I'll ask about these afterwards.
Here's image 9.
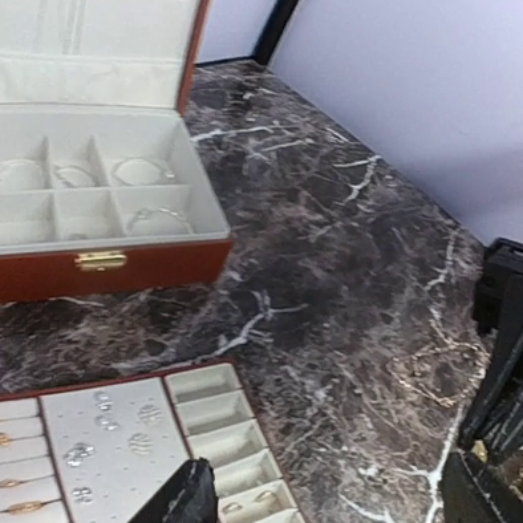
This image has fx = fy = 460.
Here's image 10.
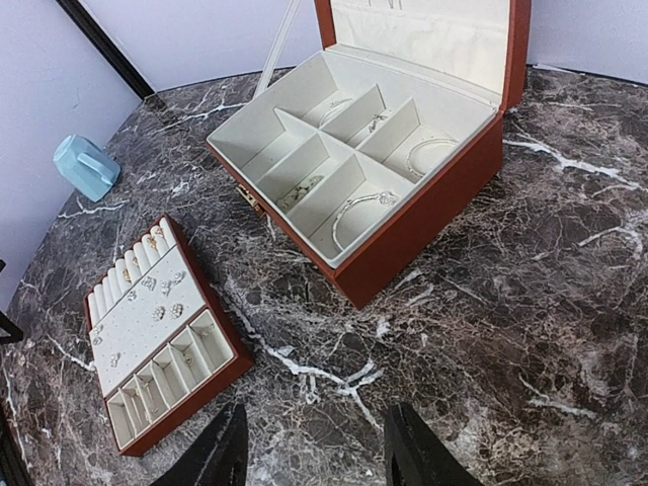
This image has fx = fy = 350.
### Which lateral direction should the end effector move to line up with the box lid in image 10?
right

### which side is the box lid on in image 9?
left

